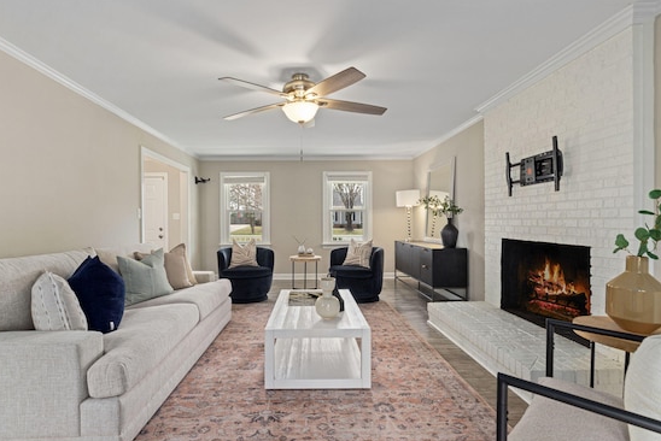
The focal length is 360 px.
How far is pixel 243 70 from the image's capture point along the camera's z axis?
10.0 feet

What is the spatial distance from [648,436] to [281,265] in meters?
6.48

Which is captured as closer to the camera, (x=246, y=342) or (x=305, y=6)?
(x=305, y=6)

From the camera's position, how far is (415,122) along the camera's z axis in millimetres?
4881

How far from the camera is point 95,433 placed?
1.69 m

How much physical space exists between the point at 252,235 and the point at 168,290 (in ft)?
13.0

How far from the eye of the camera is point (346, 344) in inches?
125

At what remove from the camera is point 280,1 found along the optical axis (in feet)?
6.95

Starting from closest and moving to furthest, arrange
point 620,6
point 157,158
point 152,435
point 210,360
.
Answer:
point 152,435 < point 620,6 < point 210,360 < point 157,158

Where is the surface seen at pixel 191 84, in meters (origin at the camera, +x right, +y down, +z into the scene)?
(-1.31, -1.27, 3.36)

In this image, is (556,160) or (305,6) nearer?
(305,6)

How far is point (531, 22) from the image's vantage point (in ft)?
8.00

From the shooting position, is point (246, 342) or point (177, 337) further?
point (246, 342)

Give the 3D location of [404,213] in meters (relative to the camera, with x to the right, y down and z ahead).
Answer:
(1.48, -0.12, 7.33)

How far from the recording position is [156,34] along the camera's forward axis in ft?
8.03

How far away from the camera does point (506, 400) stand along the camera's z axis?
3.79 ft

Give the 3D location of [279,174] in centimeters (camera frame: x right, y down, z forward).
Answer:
(-103, -92, 717)

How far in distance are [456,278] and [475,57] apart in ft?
9.71

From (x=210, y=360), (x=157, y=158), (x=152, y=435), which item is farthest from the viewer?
(x=157, y=158)

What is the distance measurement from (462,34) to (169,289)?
321 cm

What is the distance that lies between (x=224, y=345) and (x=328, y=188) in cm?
442

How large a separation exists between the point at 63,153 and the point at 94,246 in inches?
37.9

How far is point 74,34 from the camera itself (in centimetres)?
243
